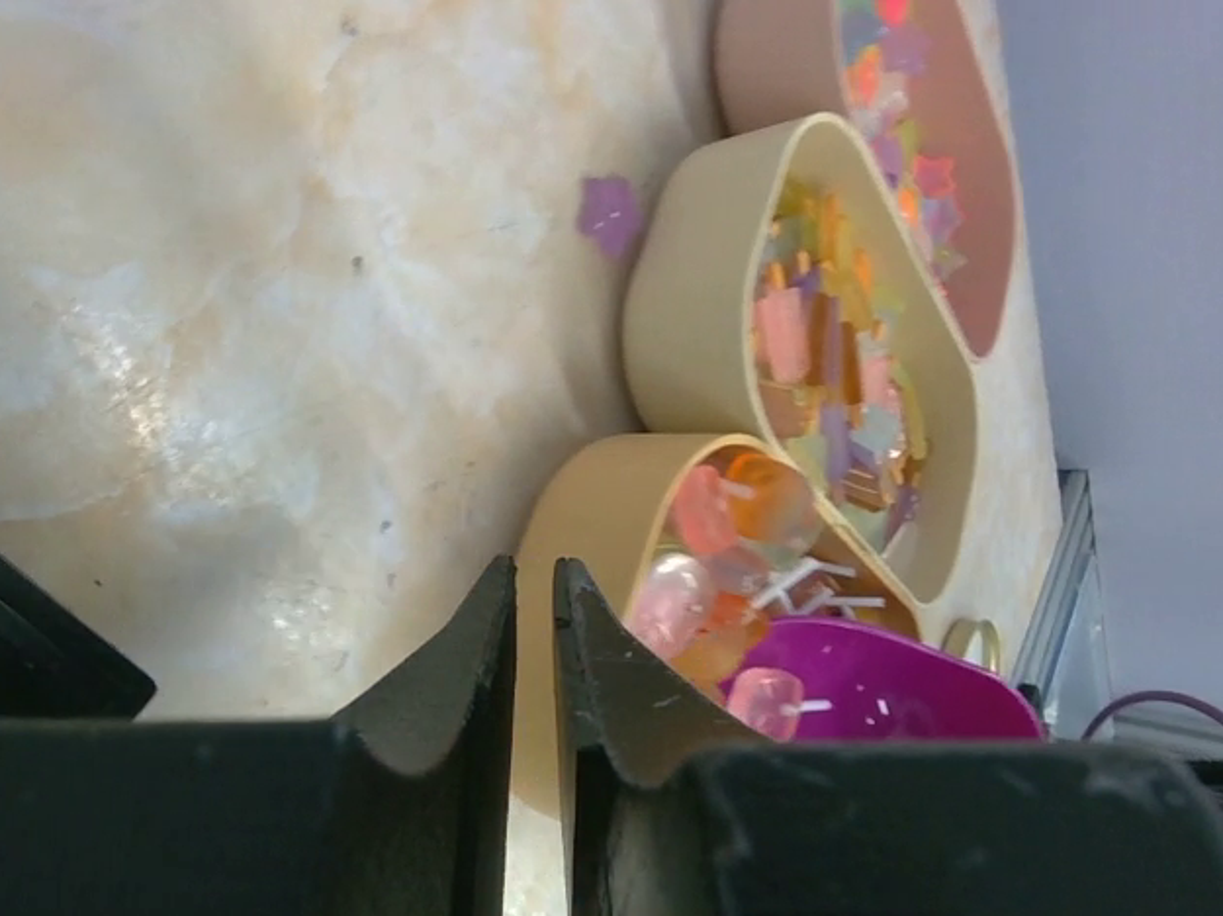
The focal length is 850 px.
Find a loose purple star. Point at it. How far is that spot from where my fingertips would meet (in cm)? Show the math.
Where the fingertips would meet: pixel (536, 580), depth ≈ 14.9 cm
Loose purple star: pixel (605, 214), depth ≈ 22.6 cm
Ahead = object depth − fingertip depth = 22.6 − 14.9 = 7.7 cm
Right of the fingertips ≈ 1.9 cm
Down from the fingertips ≈ -8.8 cm
Straight-line distance = √(ahead² + right² + down²) = √(7.7² + 1.9² + (-8.8)²) = 11.8 cm
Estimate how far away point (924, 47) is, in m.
0.31
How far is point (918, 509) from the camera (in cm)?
34.1
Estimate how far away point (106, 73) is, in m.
0.14
